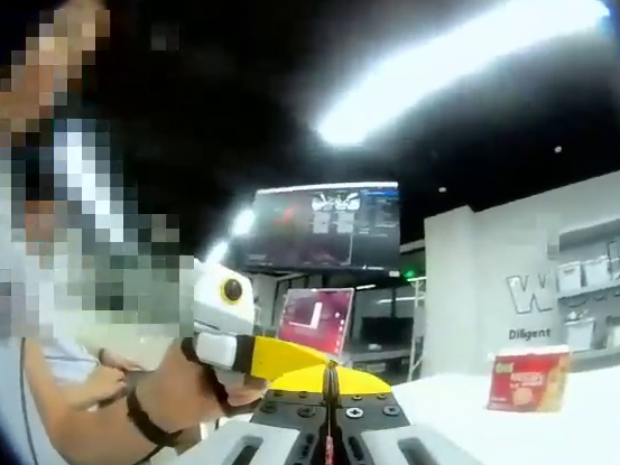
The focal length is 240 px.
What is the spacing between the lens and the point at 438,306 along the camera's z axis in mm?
2463

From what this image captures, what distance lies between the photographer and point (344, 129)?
1838 mm

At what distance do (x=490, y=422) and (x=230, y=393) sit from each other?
607 mm

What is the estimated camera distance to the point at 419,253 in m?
3.735

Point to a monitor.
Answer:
[323,226]

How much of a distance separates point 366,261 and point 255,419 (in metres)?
0.736

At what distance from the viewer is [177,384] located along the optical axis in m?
0.153

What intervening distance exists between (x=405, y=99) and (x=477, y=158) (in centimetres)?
118.6

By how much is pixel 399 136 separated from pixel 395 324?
281.1 cm

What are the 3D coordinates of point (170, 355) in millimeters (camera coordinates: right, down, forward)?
(-122, 101, 157)

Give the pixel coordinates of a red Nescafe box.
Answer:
(527,378)

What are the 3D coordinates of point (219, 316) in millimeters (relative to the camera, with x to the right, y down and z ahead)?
(-88, 78, 204)

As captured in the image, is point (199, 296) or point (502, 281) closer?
point (199, 296)

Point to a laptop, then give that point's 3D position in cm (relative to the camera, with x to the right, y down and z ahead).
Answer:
(315, 319), at (1.7, 30.8, 79.6)

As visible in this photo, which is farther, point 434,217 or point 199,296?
point 434,217

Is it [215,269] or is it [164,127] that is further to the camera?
[164,127]

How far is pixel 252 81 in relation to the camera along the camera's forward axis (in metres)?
1.726

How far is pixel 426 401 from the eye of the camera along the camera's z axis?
1.840 feet

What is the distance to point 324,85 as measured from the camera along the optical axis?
67.00 inches

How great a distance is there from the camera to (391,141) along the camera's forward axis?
6.922 ft
